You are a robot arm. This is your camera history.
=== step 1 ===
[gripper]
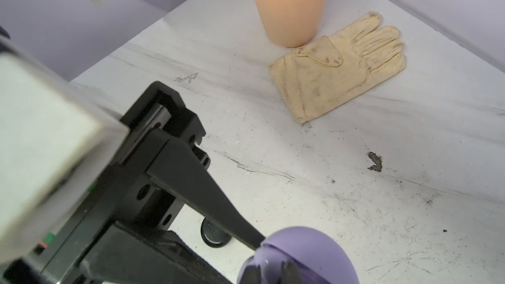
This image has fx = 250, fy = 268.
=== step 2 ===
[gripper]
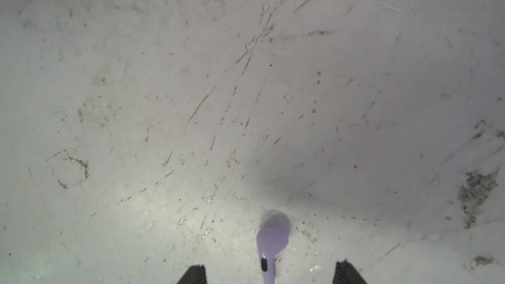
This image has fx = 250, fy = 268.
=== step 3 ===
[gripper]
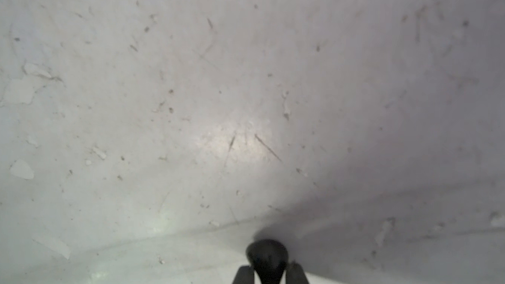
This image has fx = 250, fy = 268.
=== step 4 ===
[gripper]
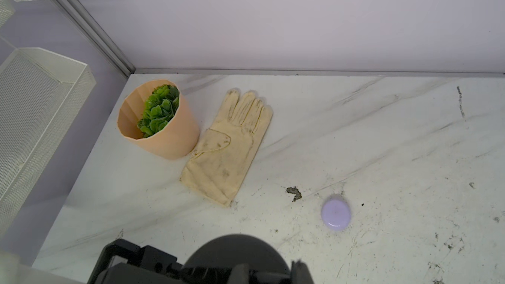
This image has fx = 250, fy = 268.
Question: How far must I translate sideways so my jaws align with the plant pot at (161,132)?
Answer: 18.8 cm to the left

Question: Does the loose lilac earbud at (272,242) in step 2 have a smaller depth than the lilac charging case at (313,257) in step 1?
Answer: nope

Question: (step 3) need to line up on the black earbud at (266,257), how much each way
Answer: 0.1 cm to the right, then 0.2 cm up

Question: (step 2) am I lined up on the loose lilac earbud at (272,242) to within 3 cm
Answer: yep

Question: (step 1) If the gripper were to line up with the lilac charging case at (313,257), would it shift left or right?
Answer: right

